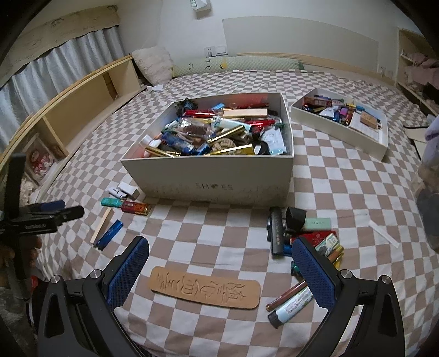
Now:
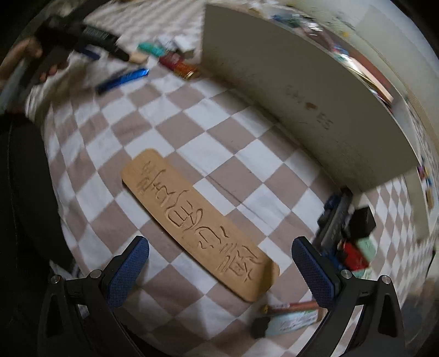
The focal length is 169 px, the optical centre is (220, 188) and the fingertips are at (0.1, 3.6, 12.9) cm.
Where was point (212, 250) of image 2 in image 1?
[214, 295]
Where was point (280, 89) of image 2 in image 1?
[194, 187]
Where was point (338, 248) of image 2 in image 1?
[291, 243]
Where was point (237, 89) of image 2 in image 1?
[176, 201]
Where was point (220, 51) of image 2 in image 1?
[151, 184]
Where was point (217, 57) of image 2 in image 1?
[152, 188]
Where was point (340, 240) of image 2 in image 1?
[290, 237]
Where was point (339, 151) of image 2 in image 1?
[249, 193]
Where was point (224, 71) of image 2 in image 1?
[162, 195]
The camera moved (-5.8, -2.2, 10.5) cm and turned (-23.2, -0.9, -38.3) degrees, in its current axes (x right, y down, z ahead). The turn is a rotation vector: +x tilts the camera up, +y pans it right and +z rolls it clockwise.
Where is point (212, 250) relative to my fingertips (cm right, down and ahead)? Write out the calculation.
Match in image 1: (214, 295)
Lens distortion: too large to triangulate
Depth ≈ 13.0 cm
Right of the camera ≈ -0.7 cm
Down from the camera ≈ 5.0 cm
From the fingertips = (right, down, depth) - fingertips = (-0.7, 5.0, 13.0) - (0.1, 3.6, 12.9) = (-0.8, 1.4, 0.1) cm
Between the fingers? maybe
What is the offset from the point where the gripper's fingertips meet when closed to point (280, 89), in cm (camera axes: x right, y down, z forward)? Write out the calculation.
Match in image 1: (194, 187)
Lens distortion: too large to triangulate
Depth ≈ 14.9 cm
Right of the camera ≈ 6.4 cm
Down from the camera ≈ -10.5 cm
From the fingertips = (right, down, depth) - fingertips = (6.4, -10.5, 14.9) - (0.1, 3.6, 12.9) = (6.3, -14.1, 2.0) cm
Between the fingers? no
